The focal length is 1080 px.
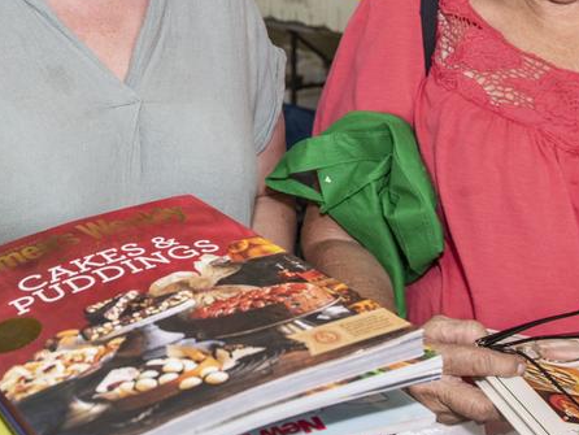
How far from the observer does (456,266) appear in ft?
5.00

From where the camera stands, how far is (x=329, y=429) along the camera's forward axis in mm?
761

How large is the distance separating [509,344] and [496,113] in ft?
1.25

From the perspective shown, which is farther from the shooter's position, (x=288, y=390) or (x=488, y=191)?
(x=488, y=191)

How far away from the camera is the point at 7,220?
3.94ft

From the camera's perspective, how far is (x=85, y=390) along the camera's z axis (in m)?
0.70

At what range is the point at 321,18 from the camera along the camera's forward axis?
4.68m

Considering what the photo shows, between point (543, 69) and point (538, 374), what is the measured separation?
1.62 feet

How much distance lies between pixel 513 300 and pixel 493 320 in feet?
0.13

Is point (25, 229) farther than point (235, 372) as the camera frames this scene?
Yes

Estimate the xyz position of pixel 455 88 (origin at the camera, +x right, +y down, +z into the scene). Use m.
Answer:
(0.23, -0.18, 1.49)

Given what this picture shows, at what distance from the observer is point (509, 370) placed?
1125mm

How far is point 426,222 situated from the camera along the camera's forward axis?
1.43 metres

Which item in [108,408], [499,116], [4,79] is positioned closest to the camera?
[108,408]

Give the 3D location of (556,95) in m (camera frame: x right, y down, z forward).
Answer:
(0.36, -0.16, 1.45)

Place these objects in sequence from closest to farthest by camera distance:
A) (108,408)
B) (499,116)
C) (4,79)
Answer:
1. (108,408)
2. (4,79)
3. (499,116)

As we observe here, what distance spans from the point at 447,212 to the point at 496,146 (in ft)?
0.37

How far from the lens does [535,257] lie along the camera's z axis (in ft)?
4.74

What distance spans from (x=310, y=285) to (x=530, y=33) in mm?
810

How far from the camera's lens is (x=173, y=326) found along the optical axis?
0.76m

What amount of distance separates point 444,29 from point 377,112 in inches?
6.3

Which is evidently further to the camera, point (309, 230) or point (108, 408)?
point (309, 230)

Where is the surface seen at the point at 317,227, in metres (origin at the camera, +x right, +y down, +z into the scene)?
(0.04, 0.01, 1.52)
